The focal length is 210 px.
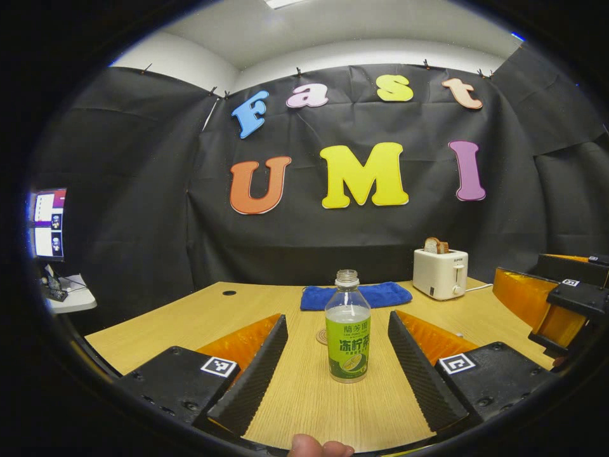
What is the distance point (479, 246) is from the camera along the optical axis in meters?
0.621

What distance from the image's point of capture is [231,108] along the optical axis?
38.03 inches

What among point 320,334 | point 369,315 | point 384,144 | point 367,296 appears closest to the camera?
point 369,315

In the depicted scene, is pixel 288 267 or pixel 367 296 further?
pixel 288 267

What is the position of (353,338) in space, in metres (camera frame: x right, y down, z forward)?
(0.053, 0.146, 0.199)

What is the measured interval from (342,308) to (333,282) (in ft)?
1.821

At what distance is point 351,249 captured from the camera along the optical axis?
727 millimetres

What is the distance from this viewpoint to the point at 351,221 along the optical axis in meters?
0.734

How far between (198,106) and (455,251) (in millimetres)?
1530

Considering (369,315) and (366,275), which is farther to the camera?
(366,275)

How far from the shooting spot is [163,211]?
0.772 meters

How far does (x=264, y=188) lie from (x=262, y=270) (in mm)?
376

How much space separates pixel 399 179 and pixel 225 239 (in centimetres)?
76.8

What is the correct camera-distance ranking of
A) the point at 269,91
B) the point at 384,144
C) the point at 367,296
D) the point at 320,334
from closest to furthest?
the point at 320,334 < the point at 367,296 < the point at 384,144 < the point at 269,91

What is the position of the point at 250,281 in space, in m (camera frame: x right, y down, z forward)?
(-0.231, 0.248, 0.806)

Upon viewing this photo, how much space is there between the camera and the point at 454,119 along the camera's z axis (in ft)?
2.083

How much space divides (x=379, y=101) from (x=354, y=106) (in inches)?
4.91

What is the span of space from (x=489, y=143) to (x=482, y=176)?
243mm

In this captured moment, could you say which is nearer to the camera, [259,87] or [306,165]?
[306,165]

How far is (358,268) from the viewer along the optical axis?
726 millimetres

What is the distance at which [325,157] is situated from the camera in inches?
30.16

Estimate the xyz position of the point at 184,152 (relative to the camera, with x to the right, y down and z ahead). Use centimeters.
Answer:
(-65.5, -45.6, 87.4)

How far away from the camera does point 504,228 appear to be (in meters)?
0.548
